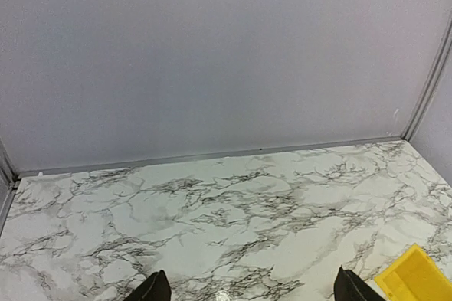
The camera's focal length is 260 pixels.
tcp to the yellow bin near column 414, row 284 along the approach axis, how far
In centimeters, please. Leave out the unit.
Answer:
16
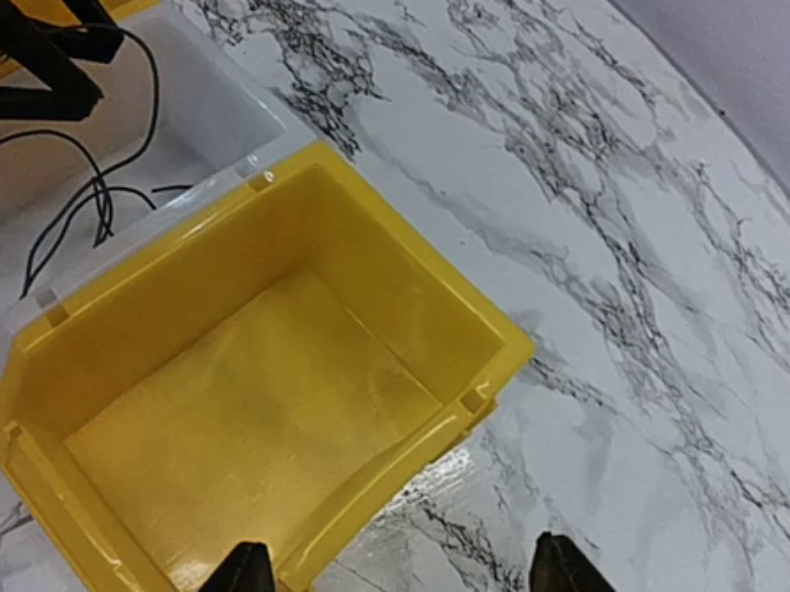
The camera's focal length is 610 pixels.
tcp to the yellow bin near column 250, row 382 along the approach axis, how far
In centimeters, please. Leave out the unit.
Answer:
15
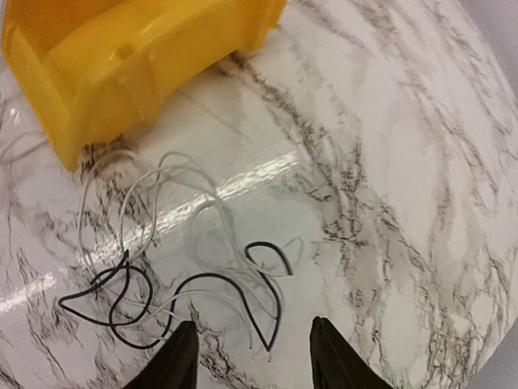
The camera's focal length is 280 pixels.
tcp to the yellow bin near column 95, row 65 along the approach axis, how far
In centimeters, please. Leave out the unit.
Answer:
4
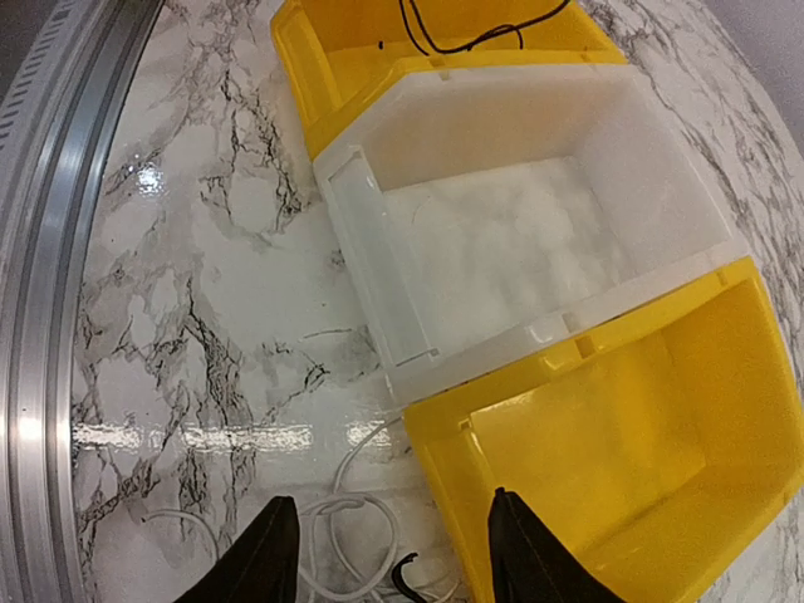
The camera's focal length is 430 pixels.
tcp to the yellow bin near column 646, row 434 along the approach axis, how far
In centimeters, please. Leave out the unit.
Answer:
9
